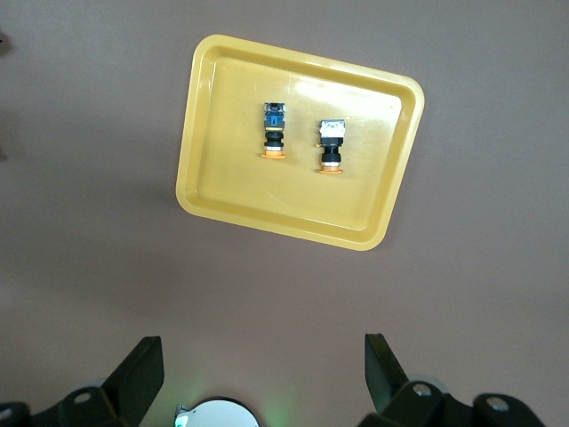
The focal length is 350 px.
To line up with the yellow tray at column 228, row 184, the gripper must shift left.
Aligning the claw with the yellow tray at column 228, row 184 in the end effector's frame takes 79 millimetres left and 63 millimetres up.
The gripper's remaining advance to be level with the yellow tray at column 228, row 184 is 399 millimetres.
